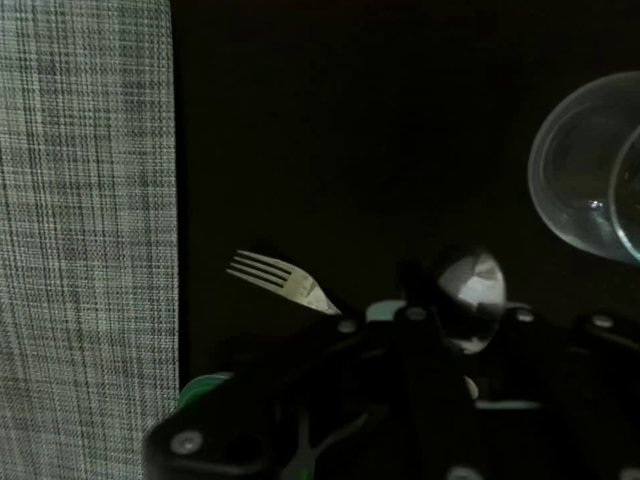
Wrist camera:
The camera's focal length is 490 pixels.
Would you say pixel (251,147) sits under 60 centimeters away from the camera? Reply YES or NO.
YES
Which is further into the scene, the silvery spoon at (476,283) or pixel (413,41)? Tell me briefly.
Pixel (413,41), I'd say.
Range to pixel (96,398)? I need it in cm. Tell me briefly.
That's 35.3 centimeters.
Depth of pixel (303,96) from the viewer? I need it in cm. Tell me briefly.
Pixel (303,96) sits about 28.8 centimeters away.
